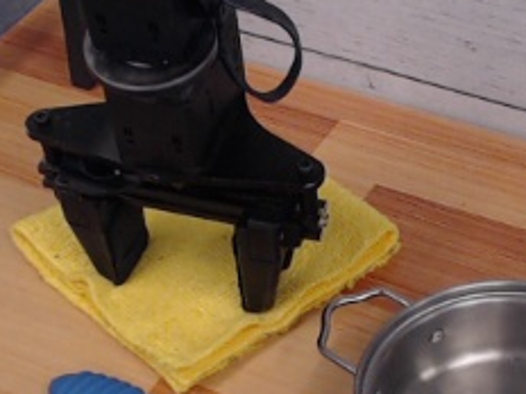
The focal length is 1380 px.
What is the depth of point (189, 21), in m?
0.403
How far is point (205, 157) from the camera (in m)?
0.440
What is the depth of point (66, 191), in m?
0.461
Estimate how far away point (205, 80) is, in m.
0.426
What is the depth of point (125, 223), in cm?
49.1
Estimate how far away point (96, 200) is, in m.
0.462
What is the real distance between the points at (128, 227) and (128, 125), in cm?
7.1
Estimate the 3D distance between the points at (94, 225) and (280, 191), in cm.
6.9
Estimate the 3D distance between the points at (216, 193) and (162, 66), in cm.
6.4
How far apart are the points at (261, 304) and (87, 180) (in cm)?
7.4
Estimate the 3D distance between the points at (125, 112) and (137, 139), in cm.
1.2
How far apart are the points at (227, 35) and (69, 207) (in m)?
0.082
